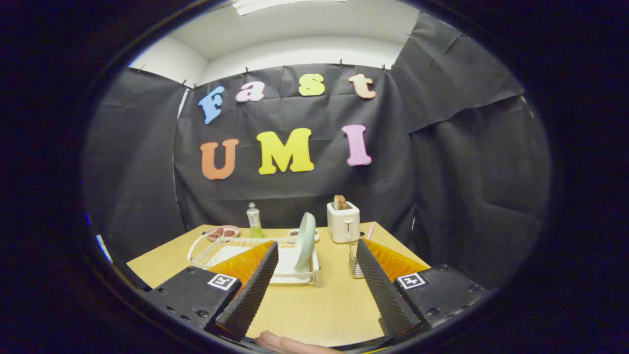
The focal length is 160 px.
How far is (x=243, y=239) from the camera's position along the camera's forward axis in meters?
0.561

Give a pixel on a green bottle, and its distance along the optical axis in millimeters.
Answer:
(254,221), 692 millimeters

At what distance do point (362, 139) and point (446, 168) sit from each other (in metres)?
0.571

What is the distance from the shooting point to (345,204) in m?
0.715

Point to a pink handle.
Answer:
[370, 230]

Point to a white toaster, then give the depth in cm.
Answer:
(343,221), 63.2 cm

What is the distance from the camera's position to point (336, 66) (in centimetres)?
96.2

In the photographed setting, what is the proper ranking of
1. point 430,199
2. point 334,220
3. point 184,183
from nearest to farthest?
point 334,220, point 430,199, point 184,183

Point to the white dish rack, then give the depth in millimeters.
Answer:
(231, 250), 526 millimeters

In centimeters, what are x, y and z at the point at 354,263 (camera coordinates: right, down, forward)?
(10.2, 27.8, 39.3)

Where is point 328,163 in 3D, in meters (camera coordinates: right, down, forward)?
(0.061, -0.121, 0.977)

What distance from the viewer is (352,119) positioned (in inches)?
38.58

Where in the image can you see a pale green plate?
[305,240]

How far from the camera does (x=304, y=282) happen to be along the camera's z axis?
0.351 metres

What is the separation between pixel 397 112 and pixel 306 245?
114.2 cm

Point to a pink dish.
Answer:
[223,231]

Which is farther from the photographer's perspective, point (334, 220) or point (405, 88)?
point (405, 88)

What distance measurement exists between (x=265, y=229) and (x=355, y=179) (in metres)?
0.657

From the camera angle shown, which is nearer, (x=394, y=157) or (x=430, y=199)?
(x=430, y=199)

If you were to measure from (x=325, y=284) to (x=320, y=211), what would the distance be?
63.0 centimetres

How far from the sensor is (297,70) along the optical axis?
941 millimetres

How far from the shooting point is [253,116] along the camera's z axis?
3.081 ft

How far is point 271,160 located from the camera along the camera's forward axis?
96.2 centimetres
